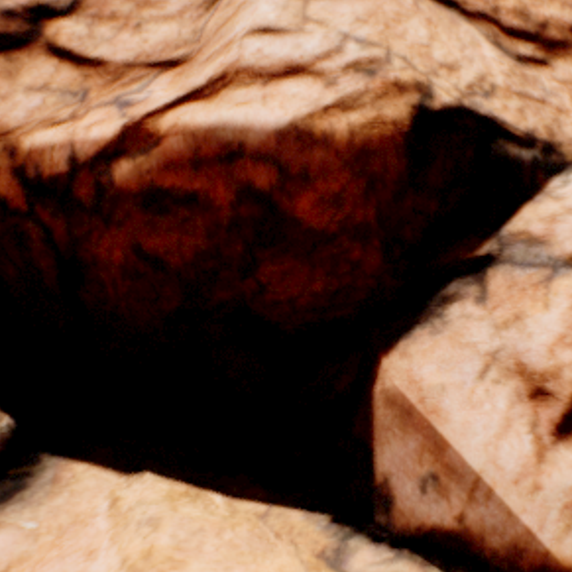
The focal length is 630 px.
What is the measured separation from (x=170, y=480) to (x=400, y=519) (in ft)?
6.01

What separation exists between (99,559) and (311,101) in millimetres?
3620

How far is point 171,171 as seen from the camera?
509 centimetres

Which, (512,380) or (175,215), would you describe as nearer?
(512,380)

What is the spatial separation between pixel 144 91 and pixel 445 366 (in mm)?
3553

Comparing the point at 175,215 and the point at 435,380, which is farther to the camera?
the point at 175,215

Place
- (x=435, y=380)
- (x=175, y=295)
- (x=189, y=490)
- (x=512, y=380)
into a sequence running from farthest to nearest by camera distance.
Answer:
(x=175, y=295) > (x=189, y=490) > (x=435, y=380) > (x=512, y=380)

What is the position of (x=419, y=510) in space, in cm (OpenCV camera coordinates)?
(92, 155, 416)

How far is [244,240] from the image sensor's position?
4896 mm

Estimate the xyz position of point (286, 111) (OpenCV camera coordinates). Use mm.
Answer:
(11, -1298, 4907)

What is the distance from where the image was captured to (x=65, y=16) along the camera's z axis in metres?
6.65

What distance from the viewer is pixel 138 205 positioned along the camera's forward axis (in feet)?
17.1

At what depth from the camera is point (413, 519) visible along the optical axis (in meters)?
4.20

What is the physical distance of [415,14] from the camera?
5.86m

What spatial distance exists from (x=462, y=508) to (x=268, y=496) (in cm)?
159

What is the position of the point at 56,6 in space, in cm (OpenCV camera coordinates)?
(-229, -276, 670)

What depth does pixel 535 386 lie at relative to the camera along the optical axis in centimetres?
391

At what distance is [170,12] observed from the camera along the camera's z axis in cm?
669

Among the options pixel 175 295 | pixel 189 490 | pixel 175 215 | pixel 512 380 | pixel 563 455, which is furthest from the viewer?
pixel 175 295

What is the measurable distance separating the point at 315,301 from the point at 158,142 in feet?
5.79

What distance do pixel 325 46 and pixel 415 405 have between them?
3.09 metres

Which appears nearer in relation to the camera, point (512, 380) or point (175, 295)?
point (512, 380)

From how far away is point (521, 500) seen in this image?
11.6 feet
